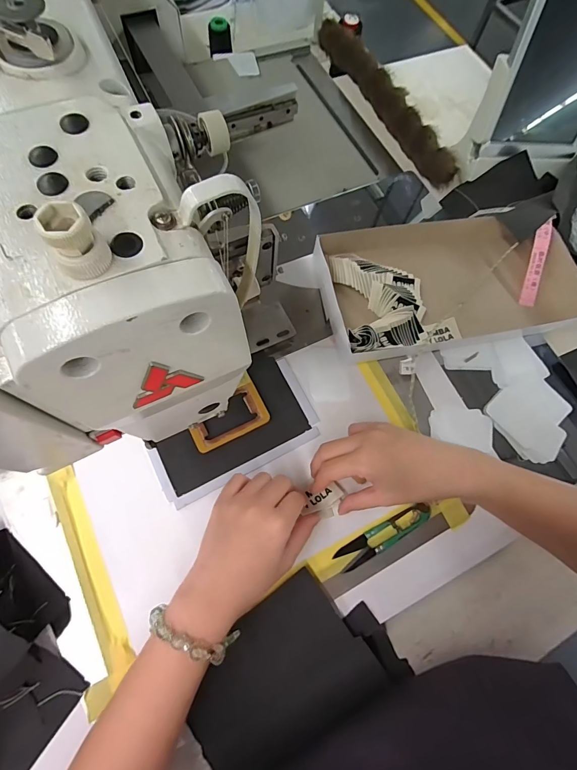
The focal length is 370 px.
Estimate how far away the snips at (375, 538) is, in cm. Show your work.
Endpoints: (339, 572), (431, 513)
Actual span ≈ 10.8 cm
Span in the image = √((431 − 339)² + (572 − 513)²) = 109 px
Depth = focal length × actual span ÷ span in the image = 370 × 10.8 ÷ 109 = 36.7 cm
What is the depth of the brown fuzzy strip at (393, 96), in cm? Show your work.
Endpoints: (323, 20), (451, 181)
Actual span ≈ 32.9 cm
Span in the image = √((451 − 323)² + (181 − 20)²) = 206 px
Depth = focal length × actual span ÷ span in the image = 370 × 32.9 ÷ 206 = 59.1 cm
